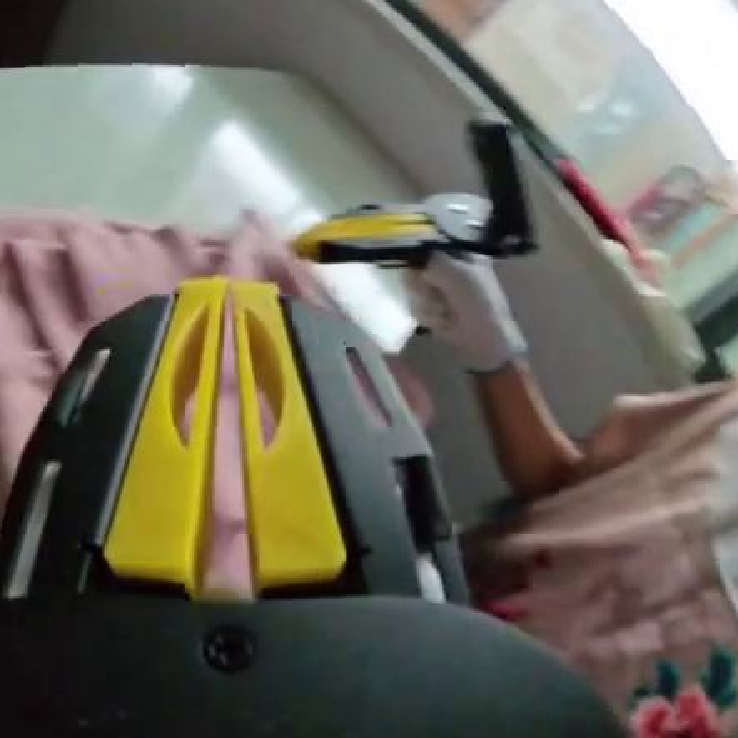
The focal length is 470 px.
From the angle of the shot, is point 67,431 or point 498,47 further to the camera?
point 498,47

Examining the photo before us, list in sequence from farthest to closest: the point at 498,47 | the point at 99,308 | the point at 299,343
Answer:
the point at 498,47 → the point at 99,308 → the point at 299,343

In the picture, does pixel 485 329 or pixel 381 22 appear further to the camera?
pixel 381 22

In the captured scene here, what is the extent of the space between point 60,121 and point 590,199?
3.079 ft

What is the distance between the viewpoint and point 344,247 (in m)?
0.331

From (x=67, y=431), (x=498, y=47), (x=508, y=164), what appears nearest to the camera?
(x=67, y=431)

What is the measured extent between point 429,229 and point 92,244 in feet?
0.813

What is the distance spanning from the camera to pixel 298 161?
0.520 meters

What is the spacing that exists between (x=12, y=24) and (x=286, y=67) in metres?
0.787

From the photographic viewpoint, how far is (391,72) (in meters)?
0.694

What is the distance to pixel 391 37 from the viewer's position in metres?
0.660

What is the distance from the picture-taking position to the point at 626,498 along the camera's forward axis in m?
0.388

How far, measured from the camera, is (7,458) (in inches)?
7.02

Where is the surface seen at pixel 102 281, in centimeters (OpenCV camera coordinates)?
(-15.7, -4.9, 24.3)

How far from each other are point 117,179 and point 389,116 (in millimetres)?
573

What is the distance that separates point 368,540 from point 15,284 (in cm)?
25.7

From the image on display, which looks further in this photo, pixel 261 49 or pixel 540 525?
pixel 261 49

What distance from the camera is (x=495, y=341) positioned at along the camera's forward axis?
15.89 inches

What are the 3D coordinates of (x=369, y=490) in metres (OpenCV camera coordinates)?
(0.001, 0.020, 0.077)

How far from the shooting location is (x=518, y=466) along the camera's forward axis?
479 mm

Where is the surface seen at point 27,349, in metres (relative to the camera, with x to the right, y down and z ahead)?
(-0.181, -0.004, 0.207)

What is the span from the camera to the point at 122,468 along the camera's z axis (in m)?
0.069

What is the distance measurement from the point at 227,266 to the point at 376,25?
0.602 meters
